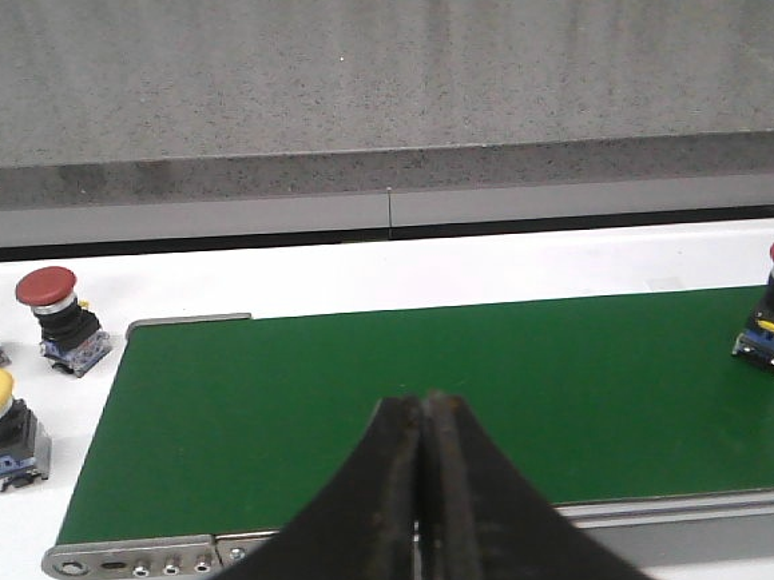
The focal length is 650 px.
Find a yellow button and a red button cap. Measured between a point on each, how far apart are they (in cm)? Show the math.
Yellow button: pixel (0, 378), depth ≈ 38.2 cm
Red button cap: pixel (46, 286), depth ≈ 44.4 cm
Difference in the image plane ≈ 5.4 cm
Depth difference = 44.4 − 38.2 = 6.2 cm
Total distance = √(difference in the image plane² + depth difference²) = √(5.4² + 6.2²) = 8.2 cm
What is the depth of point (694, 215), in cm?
61.5
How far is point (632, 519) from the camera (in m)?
0.330
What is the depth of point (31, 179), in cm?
53.4
